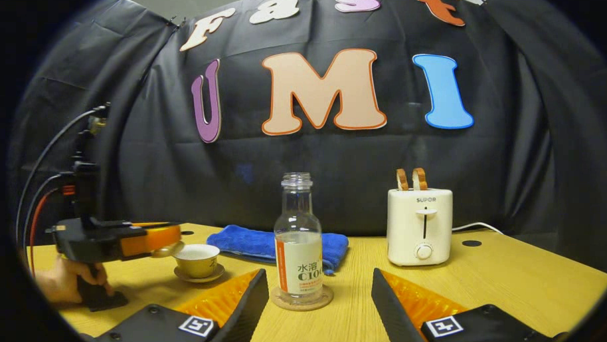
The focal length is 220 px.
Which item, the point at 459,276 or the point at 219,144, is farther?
the point at 219,144

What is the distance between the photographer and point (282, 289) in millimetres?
264

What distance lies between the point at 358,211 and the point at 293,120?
0.375 metres

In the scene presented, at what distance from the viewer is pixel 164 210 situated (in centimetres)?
71.5

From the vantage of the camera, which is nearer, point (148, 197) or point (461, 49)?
point (461, 49)

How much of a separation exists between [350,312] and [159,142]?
878mm

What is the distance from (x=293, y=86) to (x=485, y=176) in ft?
2.266

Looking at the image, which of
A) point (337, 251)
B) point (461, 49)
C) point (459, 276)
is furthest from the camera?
point (461, 49)

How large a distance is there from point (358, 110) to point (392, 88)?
0.456 feet

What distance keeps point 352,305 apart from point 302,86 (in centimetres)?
65.6

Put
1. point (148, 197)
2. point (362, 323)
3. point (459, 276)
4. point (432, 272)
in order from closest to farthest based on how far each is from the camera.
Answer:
point (362, 323) < point (459, 276) < point (432, 272) < point (148, 197)

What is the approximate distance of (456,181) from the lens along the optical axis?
51.4cm

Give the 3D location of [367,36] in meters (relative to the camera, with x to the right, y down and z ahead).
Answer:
(0.211, -0.552, 0.594)

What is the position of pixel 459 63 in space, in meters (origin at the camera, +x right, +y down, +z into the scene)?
(0.527, -0.443, 0.505)

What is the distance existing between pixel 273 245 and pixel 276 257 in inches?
7.14

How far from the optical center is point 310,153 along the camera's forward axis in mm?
640

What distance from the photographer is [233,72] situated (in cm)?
70.8

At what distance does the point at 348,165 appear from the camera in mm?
611

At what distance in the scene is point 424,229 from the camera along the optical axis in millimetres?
340

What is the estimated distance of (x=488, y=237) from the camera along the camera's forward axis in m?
0.417

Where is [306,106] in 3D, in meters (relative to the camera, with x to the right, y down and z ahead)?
(0.006, -0.227, 0.628)

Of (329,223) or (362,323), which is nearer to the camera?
(362,323)

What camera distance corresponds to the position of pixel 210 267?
307 mm
